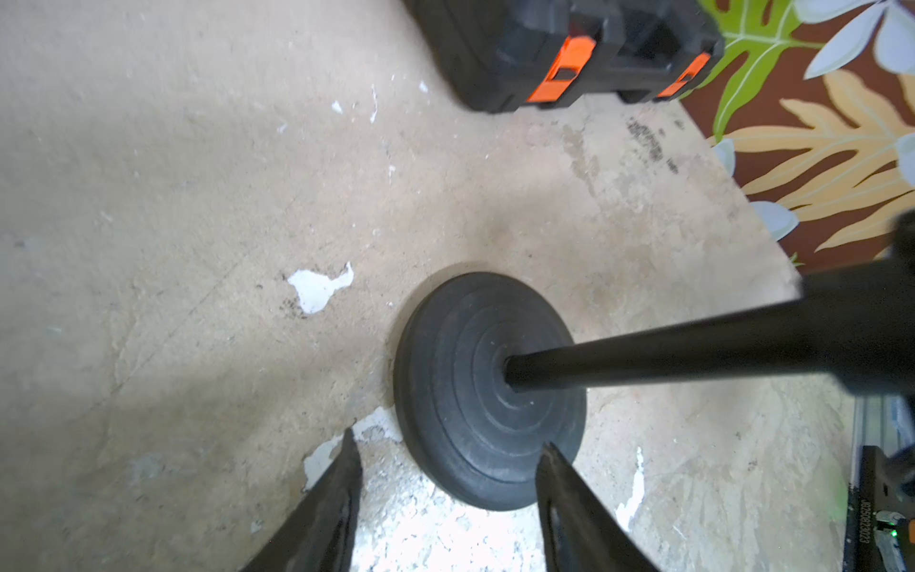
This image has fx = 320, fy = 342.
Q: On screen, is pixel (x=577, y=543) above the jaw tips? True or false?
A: false
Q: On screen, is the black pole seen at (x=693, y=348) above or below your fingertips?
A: above
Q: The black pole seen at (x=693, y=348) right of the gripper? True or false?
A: true
